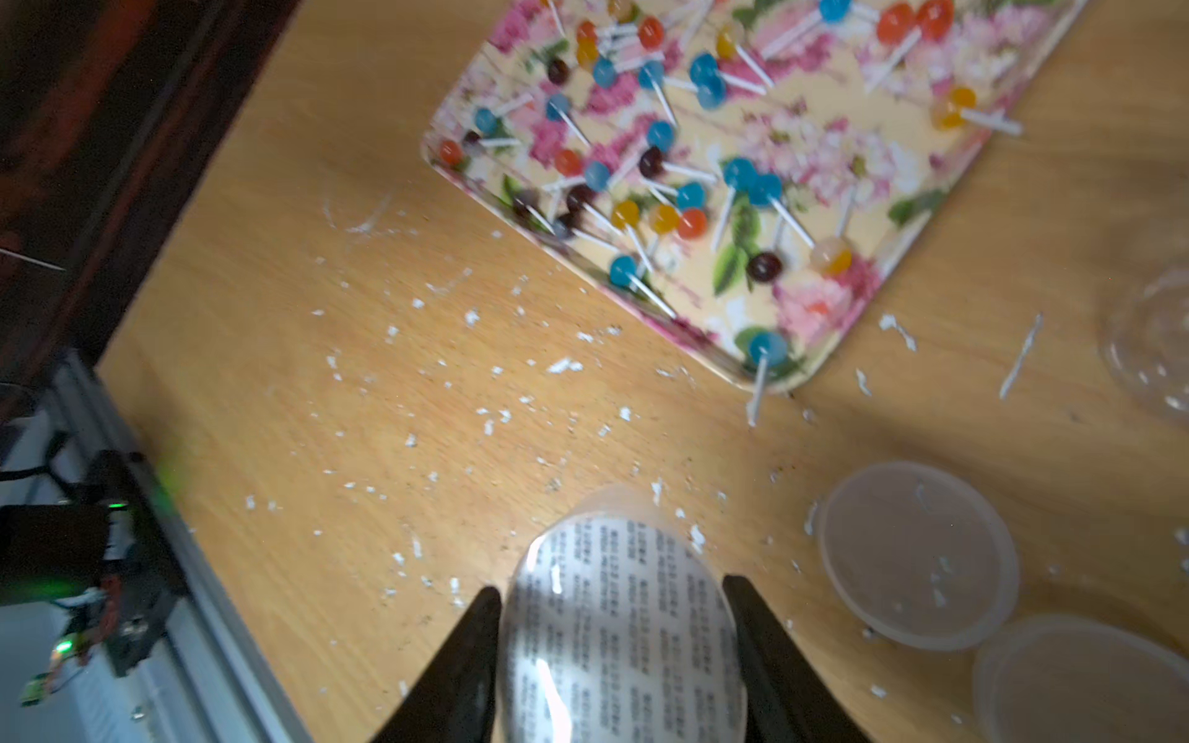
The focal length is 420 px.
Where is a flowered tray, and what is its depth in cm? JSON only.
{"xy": [836, 137], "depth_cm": 19.0}
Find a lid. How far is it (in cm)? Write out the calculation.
Position in the image: (918, 550)
Opposite edges: (859, 615), (980, 495)
Apparent size = sqrt((980 - 859)^2 + (615 - 495)^2) = 170 px
Actual size: about 5.5 cm
Depth = focal length * actual size / apparent size = 420 * 5.5 / 170 = 13.6 cm
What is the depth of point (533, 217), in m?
0.253
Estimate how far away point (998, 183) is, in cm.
16.3
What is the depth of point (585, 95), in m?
0.259
